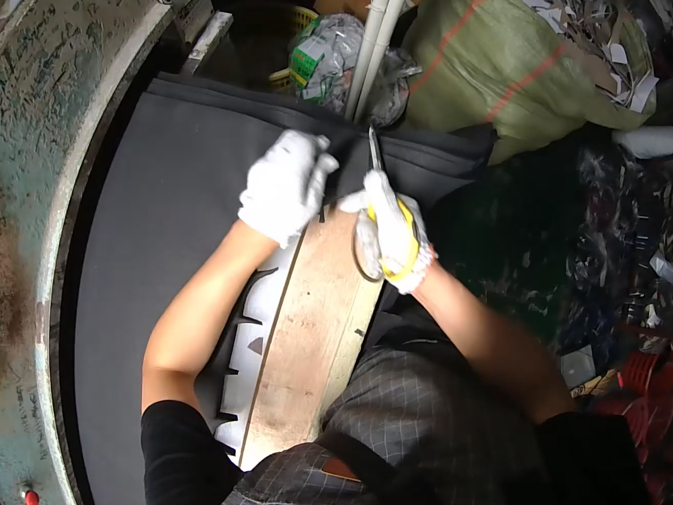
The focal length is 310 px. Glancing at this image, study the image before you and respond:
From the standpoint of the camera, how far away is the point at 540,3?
50.2 cm

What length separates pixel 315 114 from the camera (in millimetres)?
390

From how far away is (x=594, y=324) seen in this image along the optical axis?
57.22 inches

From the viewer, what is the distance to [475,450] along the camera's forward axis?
0.198m

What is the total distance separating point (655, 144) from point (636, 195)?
0.414m

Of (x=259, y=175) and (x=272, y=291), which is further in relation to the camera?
(x=272, y=291)

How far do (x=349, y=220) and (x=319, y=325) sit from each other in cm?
15.5

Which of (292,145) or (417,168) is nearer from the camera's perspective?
(292,145)

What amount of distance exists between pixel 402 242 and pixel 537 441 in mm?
244

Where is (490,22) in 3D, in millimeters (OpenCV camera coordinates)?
(353, -561, 539)

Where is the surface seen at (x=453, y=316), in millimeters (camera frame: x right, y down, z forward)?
(127, 71, 322)

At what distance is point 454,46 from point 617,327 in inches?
85.44

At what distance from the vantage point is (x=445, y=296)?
320mm

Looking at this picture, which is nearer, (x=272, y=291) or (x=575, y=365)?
(x=272, y=291)

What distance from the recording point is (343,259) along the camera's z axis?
440 millimetres

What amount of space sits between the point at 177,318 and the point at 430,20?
100.2cm

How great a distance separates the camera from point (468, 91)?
2.525 ft

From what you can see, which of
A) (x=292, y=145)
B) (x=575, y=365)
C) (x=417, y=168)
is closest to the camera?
(x=292, y=145)

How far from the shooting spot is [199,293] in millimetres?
325

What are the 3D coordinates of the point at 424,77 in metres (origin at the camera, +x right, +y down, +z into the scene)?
(0.271, -0.566, 0.869)

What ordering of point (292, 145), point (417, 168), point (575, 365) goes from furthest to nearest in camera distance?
point (575, 365) → point (417, 168) → point (292, 145)

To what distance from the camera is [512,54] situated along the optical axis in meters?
0.555

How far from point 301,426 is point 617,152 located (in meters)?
2.315
